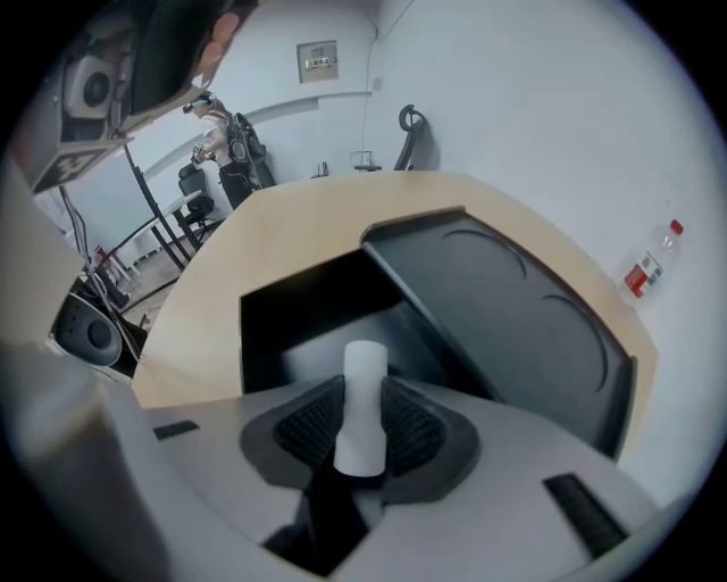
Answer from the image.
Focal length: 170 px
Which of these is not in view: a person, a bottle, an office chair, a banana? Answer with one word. Banana
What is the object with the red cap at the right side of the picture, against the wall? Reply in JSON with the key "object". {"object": "plastic bottle"}
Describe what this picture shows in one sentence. A gripper holds a small white cylindrical object above a wooden table with an open black case on it, while a person stands in the background of a white-walled room.
What's the depth of the black box at pixel (267, 312) in this frame (centimetres)? Number only. 14.8
